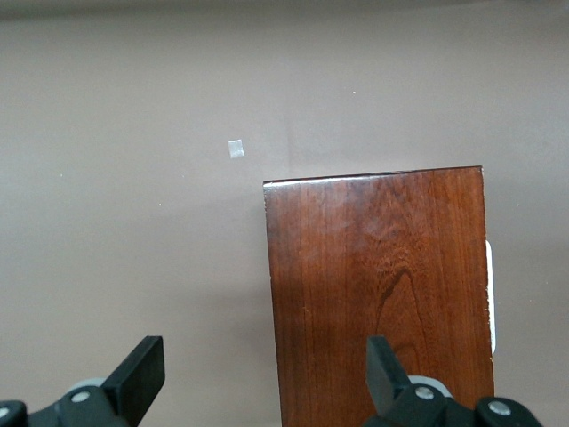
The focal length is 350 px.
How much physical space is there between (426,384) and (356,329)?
0.974ft

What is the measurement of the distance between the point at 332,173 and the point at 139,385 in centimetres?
51.9

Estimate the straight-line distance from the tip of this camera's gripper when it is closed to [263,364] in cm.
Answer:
49.5

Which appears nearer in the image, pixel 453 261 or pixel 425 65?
pixel 453 261

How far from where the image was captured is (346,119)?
605 mm

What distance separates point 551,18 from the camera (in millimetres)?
599

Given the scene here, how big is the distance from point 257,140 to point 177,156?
14.3 cm

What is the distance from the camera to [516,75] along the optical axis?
0.60 metres

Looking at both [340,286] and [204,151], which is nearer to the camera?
[340,286]

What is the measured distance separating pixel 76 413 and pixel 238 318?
0.53 meters

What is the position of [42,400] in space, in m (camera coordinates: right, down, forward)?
(-0.441, 0.330, 0.616)

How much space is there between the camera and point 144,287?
611 mm

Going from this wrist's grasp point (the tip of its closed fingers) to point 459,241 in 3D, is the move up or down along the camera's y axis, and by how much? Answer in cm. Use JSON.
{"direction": "up", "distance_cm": 3.4}

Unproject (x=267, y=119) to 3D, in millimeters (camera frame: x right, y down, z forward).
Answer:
(-35, -171, 603)

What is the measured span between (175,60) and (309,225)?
0.41m

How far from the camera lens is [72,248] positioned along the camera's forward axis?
1.998 ft

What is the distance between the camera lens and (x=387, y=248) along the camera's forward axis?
0.40m

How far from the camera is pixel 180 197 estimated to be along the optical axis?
607mm

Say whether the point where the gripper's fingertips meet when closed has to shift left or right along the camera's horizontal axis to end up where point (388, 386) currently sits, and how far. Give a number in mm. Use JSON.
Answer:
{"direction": "right", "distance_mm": 44}

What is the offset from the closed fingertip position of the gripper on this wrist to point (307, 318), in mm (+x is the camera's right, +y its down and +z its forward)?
(34, 55, 238)

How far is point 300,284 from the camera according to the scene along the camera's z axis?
401mm

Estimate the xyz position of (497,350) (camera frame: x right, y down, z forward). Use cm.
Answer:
(37.9, 23.9, 61.6)

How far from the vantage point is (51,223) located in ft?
1.99

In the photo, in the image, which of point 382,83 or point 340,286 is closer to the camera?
point 340,286

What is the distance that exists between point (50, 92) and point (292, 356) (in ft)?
1.98
